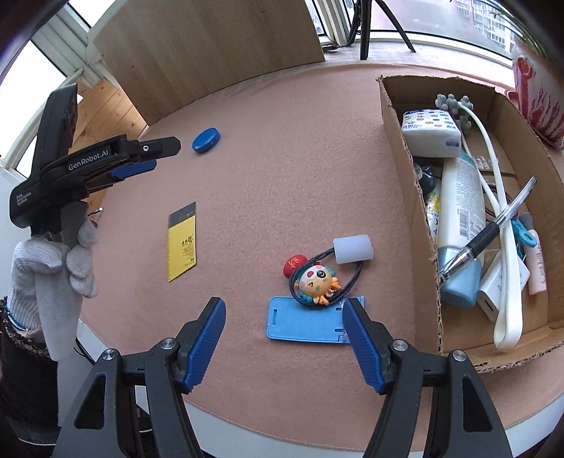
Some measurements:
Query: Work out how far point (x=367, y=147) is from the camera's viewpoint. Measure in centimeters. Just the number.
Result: 21.8
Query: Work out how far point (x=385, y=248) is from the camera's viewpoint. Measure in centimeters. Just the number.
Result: 17.4
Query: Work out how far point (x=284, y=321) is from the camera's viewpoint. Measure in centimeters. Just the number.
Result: 18.0
